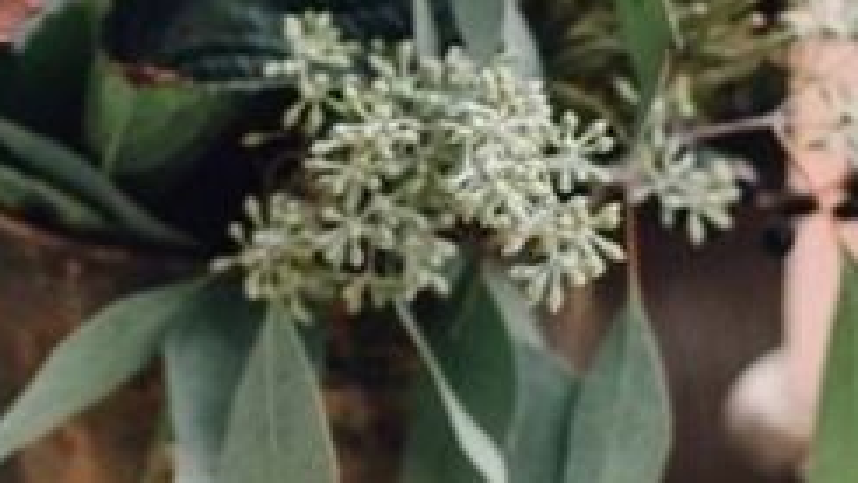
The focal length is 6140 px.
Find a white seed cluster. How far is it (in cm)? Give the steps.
Pixel: (421, 180)
Opposite edges: (250, 204), (611, 187)
Apparent size = sqrt((611 - 250)^2 + (204 - 187)^2) = 361 px
Real size: about 6.3 cm
Depth = focal length * real size / apparent size = 6140 * 6.3 / 361 = 107.2 cm
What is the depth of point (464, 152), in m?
1.06
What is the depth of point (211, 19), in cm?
109.4
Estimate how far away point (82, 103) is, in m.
1.14
